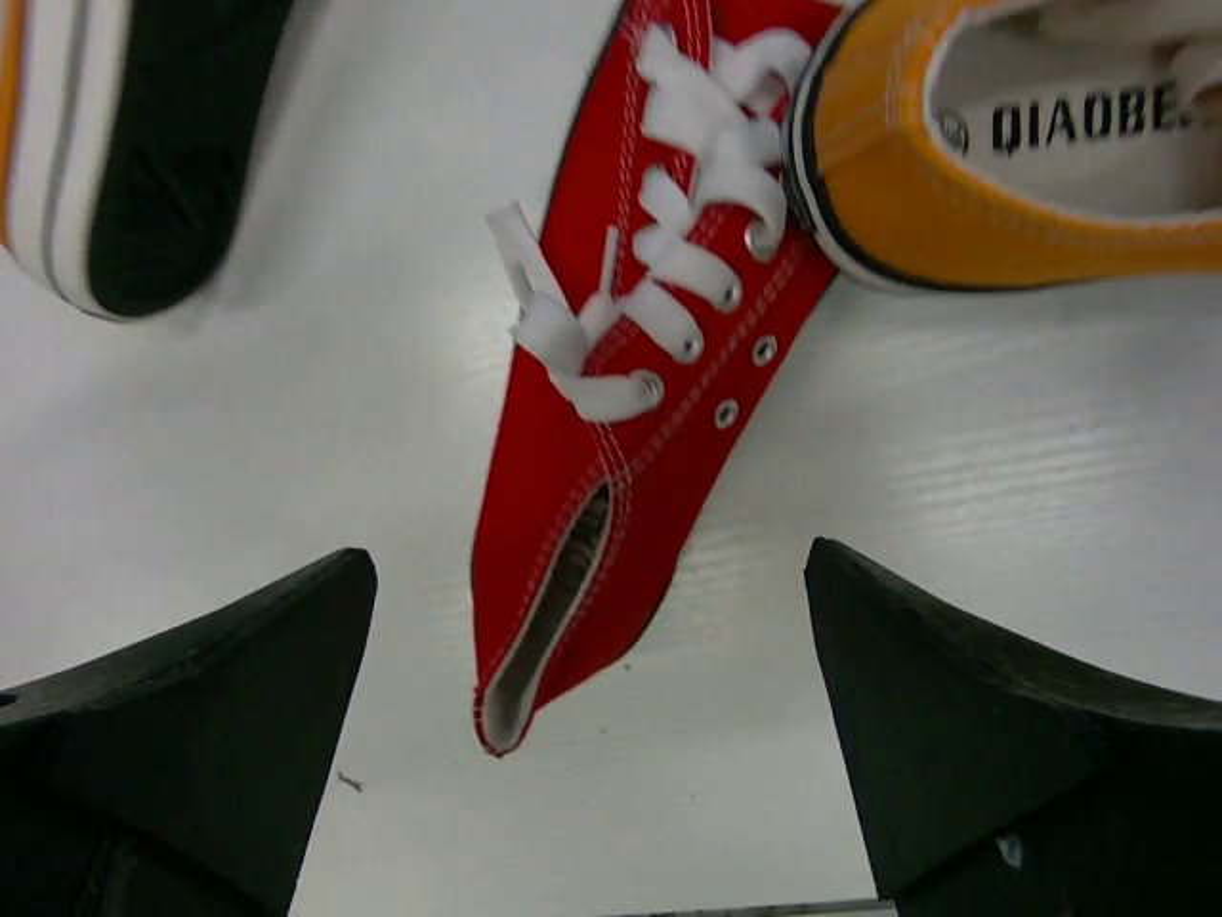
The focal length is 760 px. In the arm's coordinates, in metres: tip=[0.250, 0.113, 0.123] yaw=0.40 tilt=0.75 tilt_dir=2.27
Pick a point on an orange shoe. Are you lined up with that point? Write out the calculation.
Orange shoe: at (982, 144)
Spot straight below the gripper: (638, 515)
Offset right in the picture ≈ 0.075 m
Offset up in the picture ≈ 0.083 m
Picture right, in the arm's axes = (cos(yaw), sin(yaw)) = (cos(0.40), sin(0.40)) = (0.921, 0.389)
Picture up, in the arm's axes = (-sin(yaw), cos(yaw)) = (-0.389, 0.921)
Move = offset right * picture right + offset up * picture up = 0.075 * (0.921, 0.389) + 0.083 * (-0.389, 0.921) = (0.037, 0.106) m
Target = tip + move = (0.250, 0.113) + (0.037, 0.106) = (0.287, 0.219) m
Length of the move = sqrt(0.037^2 + 0.106^2) = 0.112 m
Lined up (within 0.02 m)? 0.112 >= 0.02, so no
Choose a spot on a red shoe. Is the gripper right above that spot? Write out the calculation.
Red shoe: at (669, 285)
Spot straight below the gripper: (638, 515)
Offset right in the picture ≈ 0.009 m
Offset up in the picture ≈ 0.056 m
Picture right, in the arm's axes = (cos(yaw), sin(yaw)) = (cos(0.40), sin(0.40)) = (0.921, 0.389)
Picture up, in the arm's axes = (-sin(yaw), cos(yaw)) = (-0.389, 0.921)
Move = offset right * picture right + offset up * picture up = 0.009 * (0.921, 0.389) + 0.056 * (-0.389, 0.921) = (-0.013, 0.055) m
Target = tip + move = (0.250, 0.113) + (-0.013, 0.055) = (0.237, 0.168) m
Length of the move = sqrt((-0.013)^2 + 0.055^2) = 0.057 m
Lined up (within 0.02 m)? 0.057 >= 0.02, so no
